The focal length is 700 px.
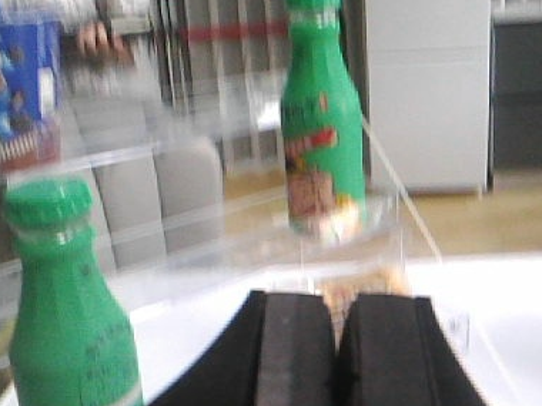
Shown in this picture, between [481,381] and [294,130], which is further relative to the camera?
[481,381]

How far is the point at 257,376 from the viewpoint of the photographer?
93mm

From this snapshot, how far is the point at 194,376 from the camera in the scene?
9.1 centimetres

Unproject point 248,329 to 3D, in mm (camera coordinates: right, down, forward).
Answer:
(-3, 18, 103)

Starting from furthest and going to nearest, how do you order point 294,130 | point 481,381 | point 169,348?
point 169,348, point 481,381, point 294,130

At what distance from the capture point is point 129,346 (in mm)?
407

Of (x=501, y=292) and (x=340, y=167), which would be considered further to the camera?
(x=501, y=292)

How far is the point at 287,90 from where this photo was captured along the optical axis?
1.770ft

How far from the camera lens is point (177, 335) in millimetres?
833

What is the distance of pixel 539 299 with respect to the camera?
2.732 ft

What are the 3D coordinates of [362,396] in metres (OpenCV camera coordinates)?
(0.011, 0.024, 0.086)

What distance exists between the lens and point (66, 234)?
0.374 metres

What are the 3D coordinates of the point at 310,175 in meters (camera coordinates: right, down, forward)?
(0.031, -0.021, 0.548)

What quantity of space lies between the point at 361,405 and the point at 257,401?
0.043 feet

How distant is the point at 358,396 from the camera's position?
0.282 feet

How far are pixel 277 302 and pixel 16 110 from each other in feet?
1.372

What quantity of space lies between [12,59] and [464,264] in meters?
0.662

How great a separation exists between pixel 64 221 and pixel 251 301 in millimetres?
279

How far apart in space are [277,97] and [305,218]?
10.2 cm

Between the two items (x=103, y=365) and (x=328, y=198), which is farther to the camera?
(x=328, y=198)

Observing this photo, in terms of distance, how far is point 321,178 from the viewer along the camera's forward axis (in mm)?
547

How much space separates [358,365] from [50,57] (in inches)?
17.70

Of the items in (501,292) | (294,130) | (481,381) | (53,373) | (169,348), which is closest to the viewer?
(53,373)
